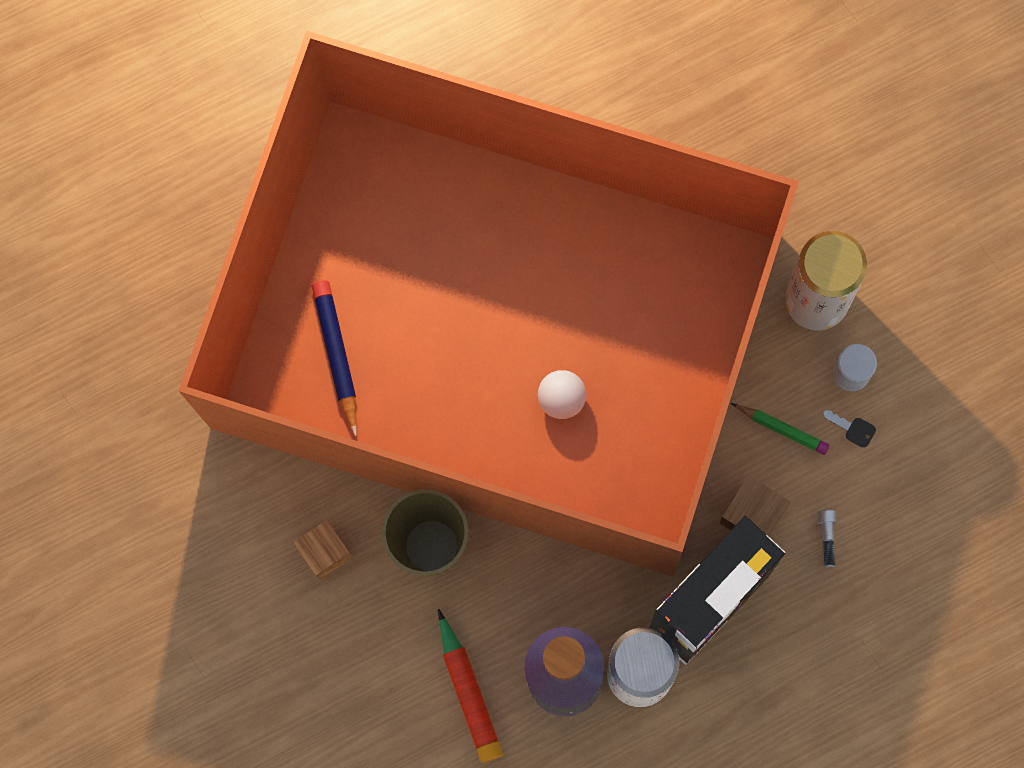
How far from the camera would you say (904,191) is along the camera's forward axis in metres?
2.07

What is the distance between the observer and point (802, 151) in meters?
2.08

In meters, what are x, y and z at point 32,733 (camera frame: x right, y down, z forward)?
(-0.388, 0.283, 2.006)

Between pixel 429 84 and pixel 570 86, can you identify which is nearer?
pixel 429 84

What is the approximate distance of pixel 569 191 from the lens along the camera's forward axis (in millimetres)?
2076

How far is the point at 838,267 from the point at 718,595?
10.95 inches

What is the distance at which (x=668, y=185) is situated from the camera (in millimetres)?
2011

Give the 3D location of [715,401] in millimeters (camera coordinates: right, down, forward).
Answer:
(167, 14, 2040)

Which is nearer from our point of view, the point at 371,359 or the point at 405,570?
the point at 405,570

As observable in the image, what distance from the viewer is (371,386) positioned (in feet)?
6.72

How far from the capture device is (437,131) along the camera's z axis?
2078 mm

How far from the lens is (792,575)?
201.5 centimetres

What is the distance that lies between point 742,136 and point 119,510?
1.985 ft

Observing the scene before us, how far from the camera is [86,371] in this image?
206.1 cm

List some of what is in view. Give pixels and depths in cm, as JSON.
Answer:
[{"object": "pencil", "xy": [784, 429], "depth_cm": 202.8}, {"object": "cylinder", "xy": [854, 367], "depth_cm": 200.0}]

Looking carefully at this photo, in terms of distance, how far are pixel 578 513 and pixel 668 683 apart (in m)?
0.15

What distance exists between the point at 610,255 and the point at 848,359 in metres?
0.22
